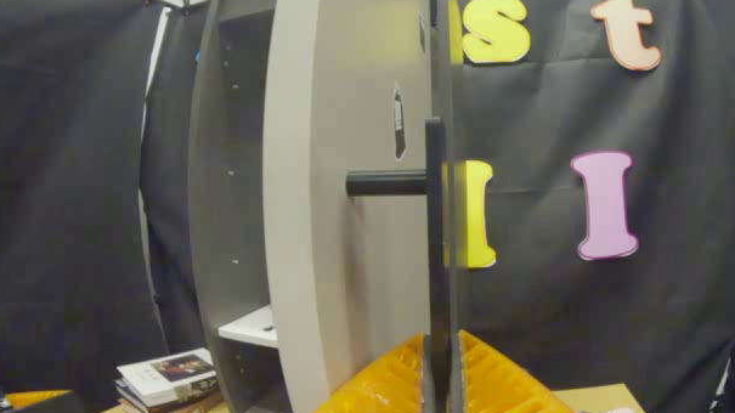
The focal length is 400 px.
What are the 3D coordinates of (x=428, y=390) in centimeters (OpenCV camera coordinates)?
(1.6, 6.2, 10.3)

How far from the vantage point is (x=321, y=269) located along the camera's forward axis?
10.2 cm

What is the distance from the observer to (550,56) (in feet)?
2.875

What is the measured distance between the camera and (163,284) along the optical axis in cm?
116.6

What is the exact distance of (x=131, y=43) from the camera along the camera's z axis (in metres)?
1.038

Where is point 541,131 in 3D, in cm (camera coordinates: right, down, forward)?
(43.2, -21.2, 89.0)

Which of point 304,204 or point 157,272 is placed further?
point 157,272

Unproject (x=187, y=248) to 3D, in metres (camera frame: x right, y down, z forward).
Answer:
(-0.565, 0.152, 1.123)

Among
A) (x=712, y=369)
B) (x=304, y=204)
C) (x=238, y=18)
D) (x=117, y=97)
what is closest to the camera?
(x=304, y=204)

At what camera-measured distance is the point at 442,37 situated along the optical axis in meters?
0.428

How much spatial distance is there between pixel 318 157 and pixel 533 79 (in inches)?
38.24

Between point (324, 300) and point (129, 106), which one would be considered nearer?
point (324, 300)

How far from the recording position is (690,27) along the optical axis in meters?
0.697

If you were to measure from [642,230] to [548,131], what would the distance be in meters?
0.375

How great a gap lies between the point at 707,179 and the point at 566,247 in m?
0.438

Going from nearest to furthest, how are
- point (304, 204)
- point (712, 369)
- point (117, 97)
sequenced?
1. point (304, 204)
2. point (712, 369)
3. point (117, 97)

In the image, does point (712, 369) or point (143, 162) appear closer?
point (712, 369)

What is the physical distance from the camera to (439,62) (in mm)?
429

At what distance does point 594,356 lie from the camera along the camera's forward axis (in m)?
0.838

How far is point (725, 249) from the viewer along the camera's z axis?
0.683m

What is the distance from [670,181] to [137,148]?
5.154ft

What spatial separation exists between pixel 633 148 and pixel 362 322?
3.096 ft
